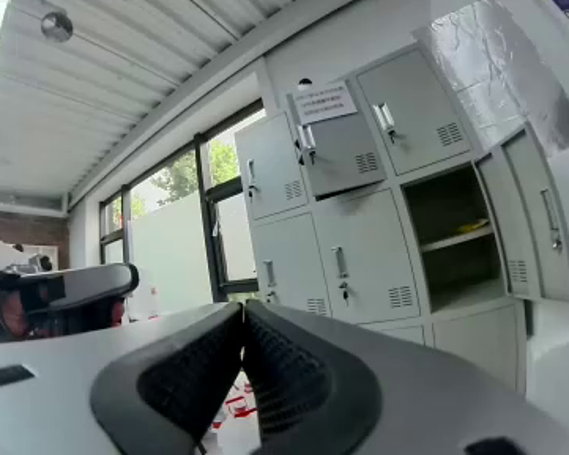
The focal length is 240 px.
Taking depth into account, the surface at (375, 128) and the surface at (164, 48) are 70 in apart.
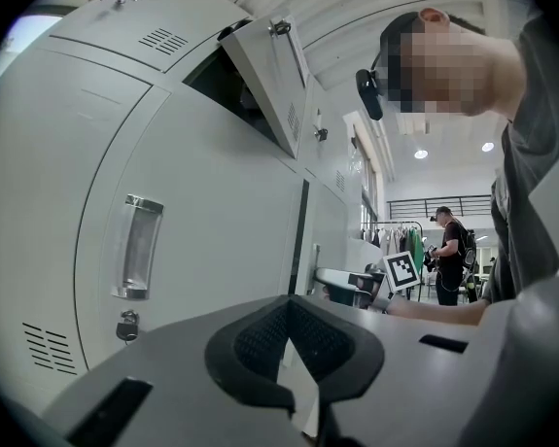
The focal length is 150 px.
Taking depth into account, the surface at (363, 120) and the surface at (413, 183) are 126 in apart.
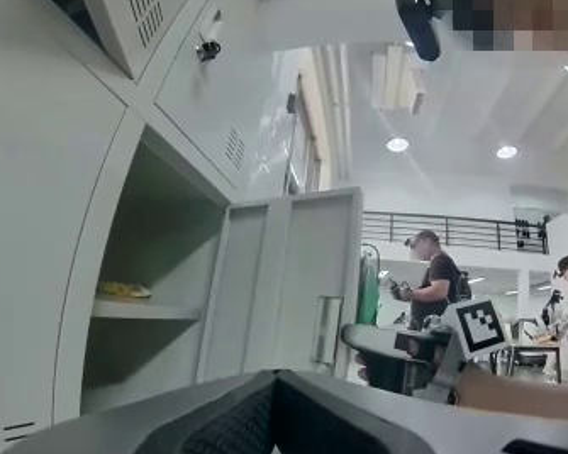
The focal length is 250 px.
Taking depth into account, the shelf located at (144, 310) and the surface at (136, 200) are 14 in apart.
